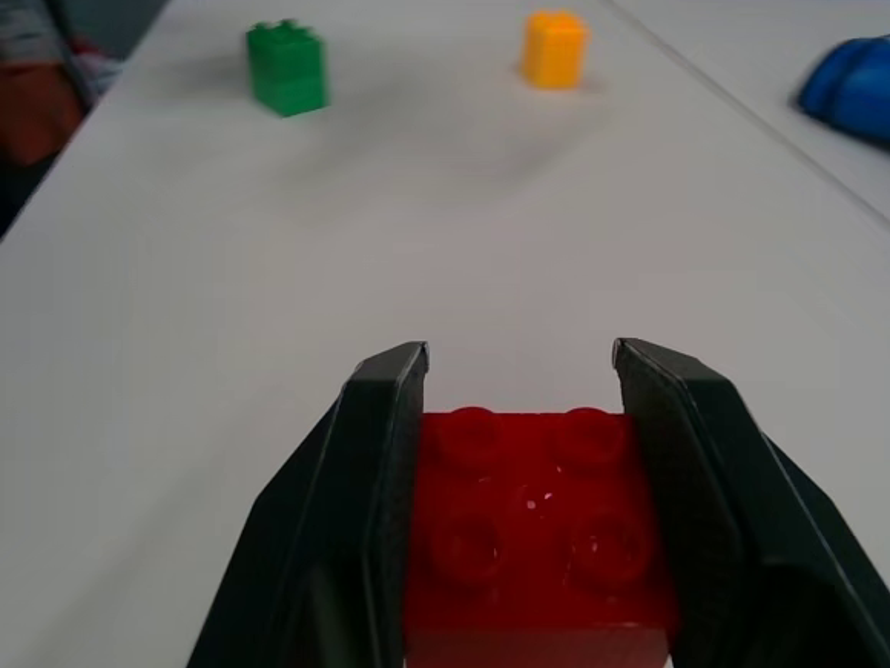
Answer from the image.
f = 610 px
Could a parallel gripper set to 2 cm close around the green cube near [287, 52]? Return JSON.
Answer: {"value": false}
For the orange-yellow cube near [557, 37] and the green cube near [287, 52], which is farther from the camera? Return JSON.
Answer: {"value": "orange-yellow cube"}
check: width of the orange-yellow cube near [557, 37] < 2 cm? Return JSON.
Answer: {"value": false}
